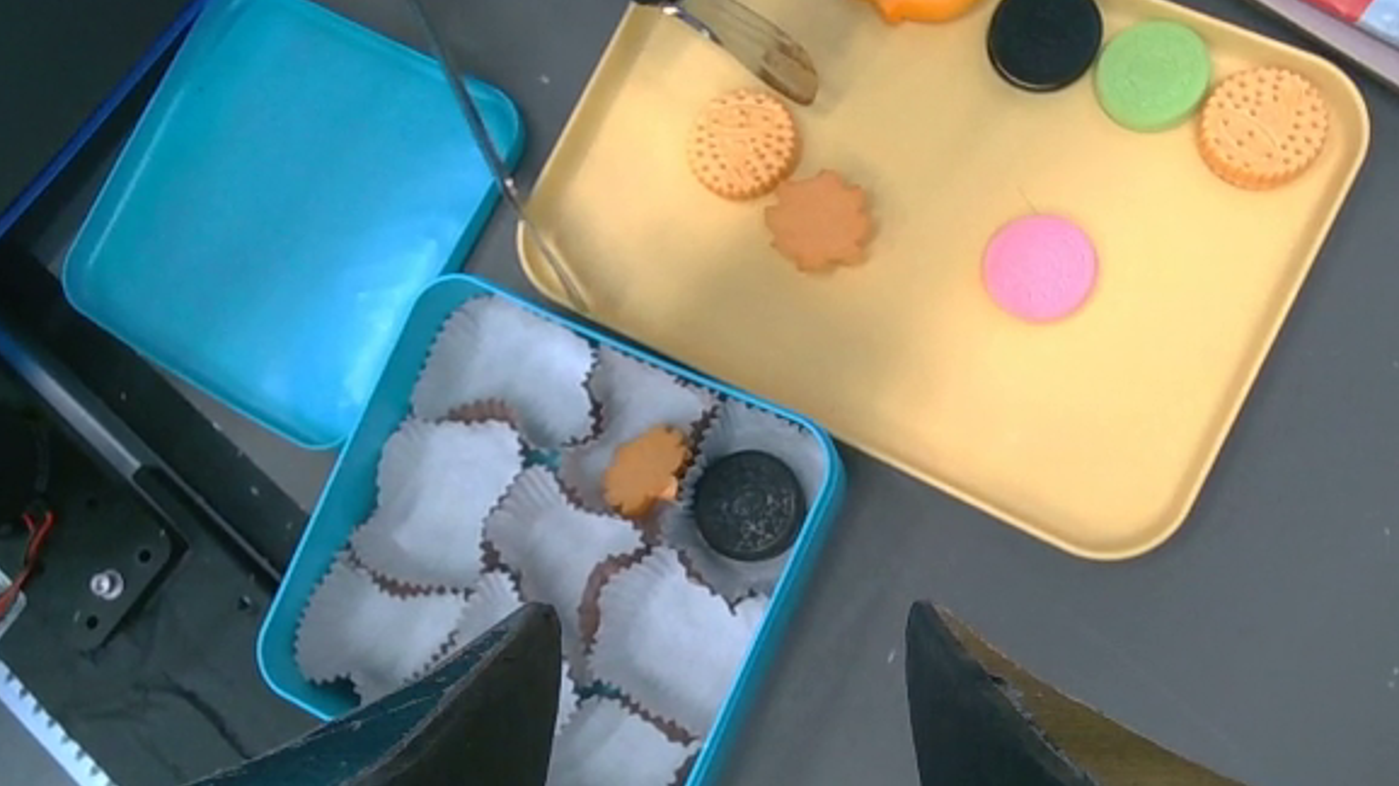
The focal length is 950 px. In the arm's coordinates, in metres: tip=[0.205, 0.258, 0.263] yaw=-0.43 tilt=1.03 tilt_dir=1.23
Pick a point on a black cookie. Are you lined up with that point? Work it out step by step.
Black cookie: pixel (749, 504)
Spot straight below the gripper: (829, 632)
Gap right in the image ≈ -0.031 m
Gap up in the image ≈ 0.051 m
Image right, in the arm's axes = (cos(yaw), sin(yaw)) = (cos(-0.43), sin(-0.43)) = (0.909, -0.417)
Image up, in the arm's axes = (-sin(yaw), cos(yaw)) = (0.417, 0.909)
Move = gap right · image right + gap up · image up = -0.031 · (0.909, -0.417) + 0.051 · (0.417, 0.909) = (-0.007, 0.059) m
New position = tip + move = (0.205, 0.258) + (-0.007, 0.059) = (0.198, 0.317) m
Length of the move = √((-0.007)² + 0.059²) = 0.059 m
Lined up (within 0.02 m)? 0.059 ≥ 0.02, so no
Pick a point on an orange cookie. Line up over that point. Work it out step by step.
Orange cookie: pixel (640, 470)
Spot straight below the gripper: (829, 632)
Gap right in the image ≈ -0.074 m
Gap up in the image ≈ 0.064 m
Image right, in the arm's axes = (cos(yaw), sin(yaw)) = (cos(-0.43), sin(-0.43)) = (0.909, -0.417)
Image up, in the arm's axes = (-sin(yaw), cos(yaw)) = (0.417, 0.909)
Move = gap right · image right + gap up · image up = -0.074 · (0.909, -0.417) + 0.064 · (0.417, 0.909) = (-0.041, 0.089) m
New position = tip + move = (0.205, 0.258) + (-0.041, 0.089) = (0.164, 0.347) m
Length of the move = √((-0.041)² + 0.089²) = 0.098 m
Lined up to begin with (within 0.02 m)? 0.098 ≥ 0.02, so no
